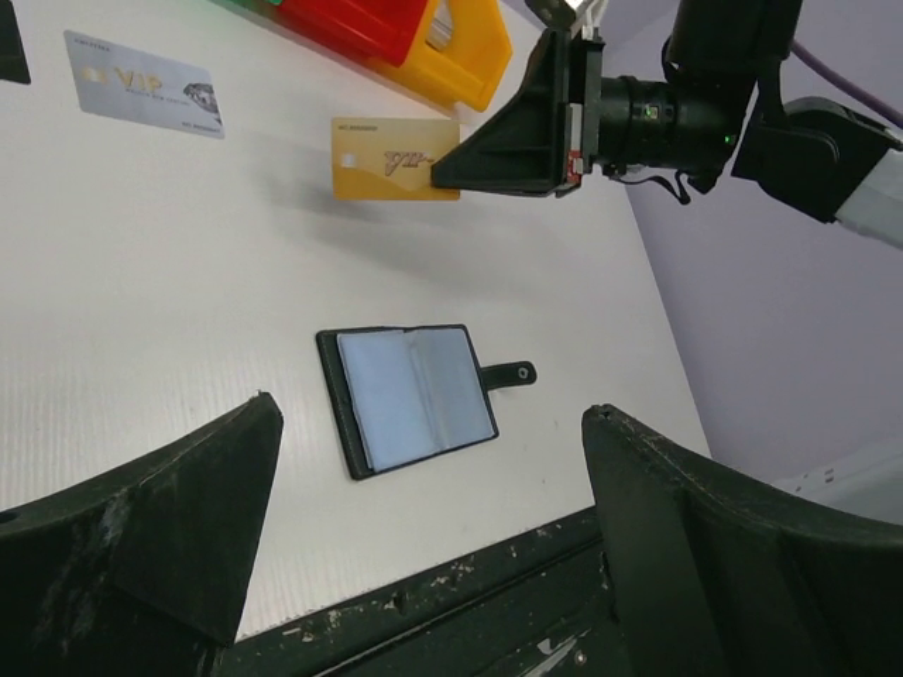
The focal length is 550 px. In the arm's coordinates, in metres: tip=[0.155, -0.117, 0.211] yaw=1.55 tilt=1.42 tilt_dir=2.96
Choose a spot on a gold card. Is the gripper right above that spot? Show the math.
Gold card: pixel (384, 155)
Where the gripper would land: (163, 512)
Error right in the image ≈ 0.060 m
Error up in the image ≈ 0.228 m
Image right, in the arm's axes = (cos(yaw), sin(yaw)) = (cos(1.55), sin(1.55)) = (0.021, 1.000)
Image up, in the arm's axes = (-sin(yaw), cos(yaw)) = (-1.000, 0.021)
Move = error right × image right + error up × image up = 0.060 × (0.021, 1.000) + 0.228 × (-1.000, 0.021) = (-0.227, 0.065) m
Target = tip + move = (0.155, -0.117) + (-0.227, 0.065) = (-0.072, -0.052) m
Length of the move = √((-0.227)² + 0.065²) = 0.236 m
Lined up (within 0.02 m)? 0.236 ≥ 0.02, so no
